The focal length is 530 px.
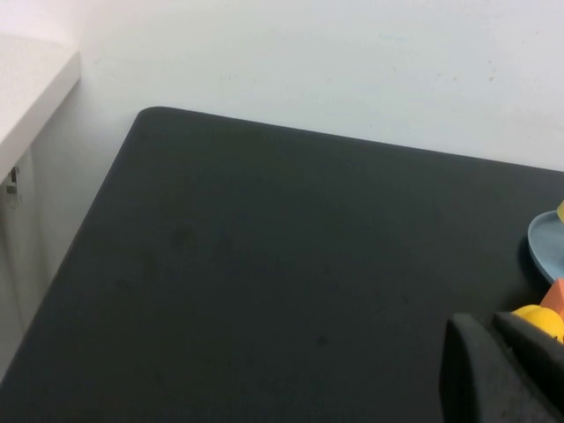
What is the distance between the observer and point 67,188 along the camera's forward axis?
70.2 cm

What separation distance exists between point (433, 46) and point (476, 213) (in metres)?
0.183

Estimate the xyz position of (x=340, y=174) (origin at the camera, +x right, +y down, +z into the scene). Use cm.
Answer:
(6.0, -4.5, 57.2)

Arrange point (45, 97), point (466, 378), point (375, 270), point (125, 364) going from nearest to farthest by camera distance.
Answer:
point (466, 378)
point (125, 364)
point (375, 270)
point (45, 97)

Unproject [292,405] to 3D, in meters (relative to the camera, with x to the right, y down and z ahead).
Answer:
(0.005, 0.117, 0.333)

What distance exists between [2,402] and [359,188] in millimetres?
373

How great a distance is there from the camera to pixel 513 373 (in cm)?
8.8

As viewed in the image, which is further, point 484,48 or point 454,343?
point 484,48

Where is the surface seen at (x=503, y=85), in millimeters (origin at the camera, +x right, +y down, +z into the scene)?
(241, -145, 595)

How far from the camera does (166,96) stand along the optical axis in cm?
62.1

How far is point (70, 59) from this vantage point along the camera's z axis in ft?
2.001

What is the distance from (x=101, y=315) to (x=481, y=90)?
463mm

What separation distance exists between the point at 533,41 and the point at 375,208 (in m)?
0.248

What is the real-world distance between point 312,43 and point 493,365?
528mm

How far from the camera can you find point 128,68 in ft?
1.990

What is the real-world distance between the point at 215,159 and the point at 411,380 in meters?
0.296

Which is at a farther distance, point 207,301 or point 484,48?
point 484,48

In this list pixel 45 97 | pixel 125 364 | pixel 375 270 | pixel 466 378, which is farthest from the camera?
pixel 45 97

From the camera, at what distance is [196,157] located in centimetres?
54.7

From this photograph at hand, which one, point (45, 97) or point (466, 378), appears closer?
point (466, 378)

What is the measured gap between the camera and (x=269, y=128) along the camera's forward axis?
0.630 metres

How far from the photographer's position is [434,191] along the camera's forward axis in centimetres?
58.2

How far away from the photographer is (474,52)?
0.575m
